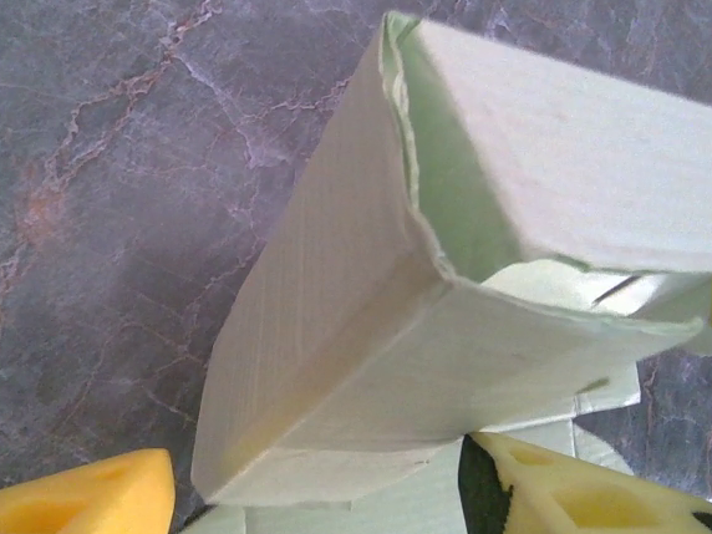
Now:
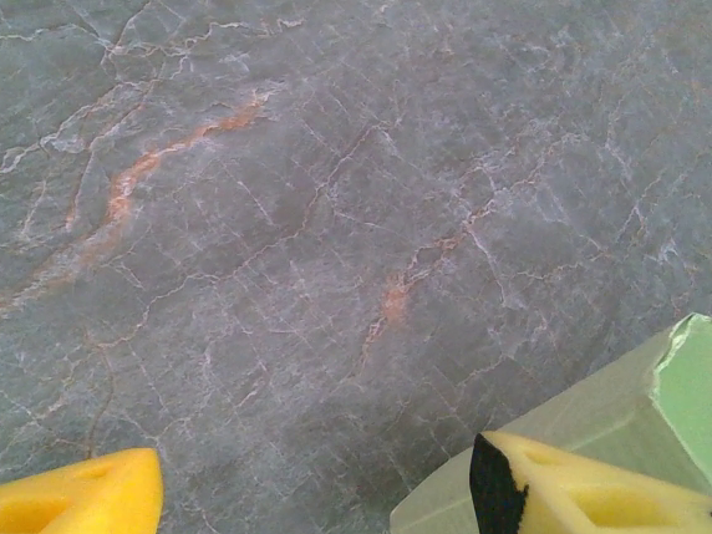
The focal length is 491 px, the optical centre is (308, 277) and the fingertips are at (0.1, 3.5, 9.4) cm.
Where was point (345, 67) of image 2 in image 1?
out of view
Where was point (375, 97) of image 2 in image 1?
out of view
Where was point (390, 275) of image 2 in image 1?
[26, 168]
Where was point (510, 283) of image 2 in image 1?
[261, 126]
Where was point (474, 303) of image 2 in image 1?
[199, 174]
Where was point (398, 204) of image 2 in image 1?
[21, 31]
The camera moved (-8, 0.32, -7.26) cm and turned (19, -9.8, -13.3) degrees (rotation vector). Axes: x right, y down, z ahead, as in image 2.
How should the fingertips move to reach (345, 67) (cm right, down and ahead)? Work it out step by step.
Match in image 1: out of view, so can't triangulate
Depth by eye: about 23.8 cm
Right of the camera = (x - centre x) * depth / focal length = (345 - 308) * 23.8 / 491 = 1.8 cm
Down from the camera = (y - centre y) * depth / focal length = (67 - 277) * 23.8 / 491 = -10.2 cm
Offset = (right, down, depth) - fingertips = (1.8, -10.2, 23.8) - (0.1, 3.5, 9.4) = (1.7, -13.7, 14.4) cm
If I closed now, would that point be between the fingertips? no
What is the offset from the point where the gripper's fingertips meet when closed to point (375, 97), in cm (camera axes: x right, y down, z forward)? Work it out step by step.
Match in image 1: out of view, so can't triangulate
Depth by eye: about 23.9 cm
Right of the camera = (x - centre x) * depth / focal length = (375 - 308) * 23.9 / 491 = 3.3 cm
Down from the camera = (y - centre y) * depth / focal length = (97 - 277) * 23.9 / 491 = -8.8 cm
Offset = (right, down, depth) - fingertips = (3.3, -8.8, 23.9) - (0.1, 3.5, 9.4) = (3.2, -12.3, 14.5) cm
If I closed now, would that point be between the fingertips? no
